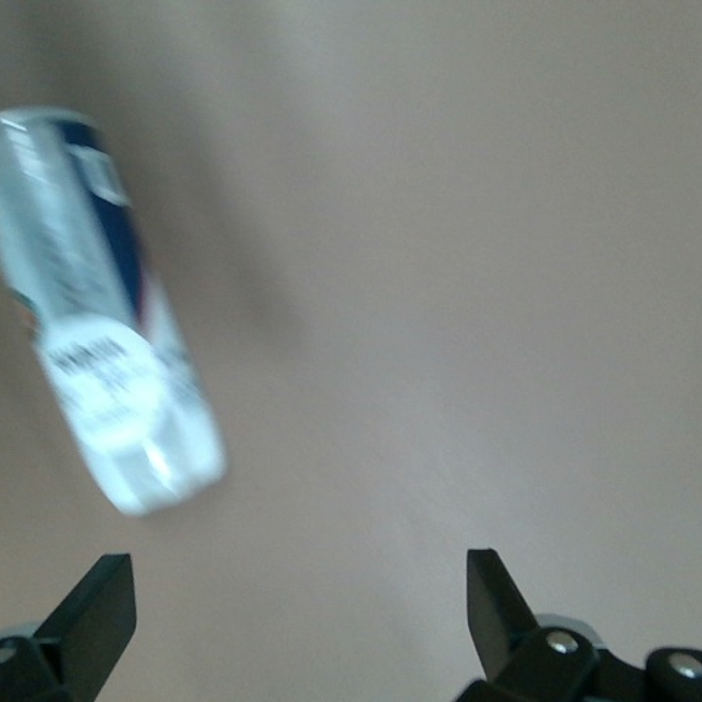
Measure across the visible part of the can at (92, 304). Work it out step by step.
Actual size ≈ 6.8 cm
Edge pixels: (27, 330), (156, 279)
Apparent size = √((156 − 27)² + (330 − 279)²) = 139 px
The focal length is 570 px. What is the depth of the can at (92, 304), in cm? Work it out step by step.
Depth = focal length × actual size / apparent size = 570 × 6.8 / 139 = 27.9 cm
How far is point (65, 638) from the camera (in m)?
0.113
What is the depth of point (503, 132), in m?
0.363
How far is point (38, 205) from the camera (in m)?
0.269
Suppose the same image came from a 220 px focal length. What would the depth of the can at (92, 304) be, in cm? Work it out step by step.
Depth = focal length × actual size / apparent size = 220 × 6.8 / 139 = 10.8 cm
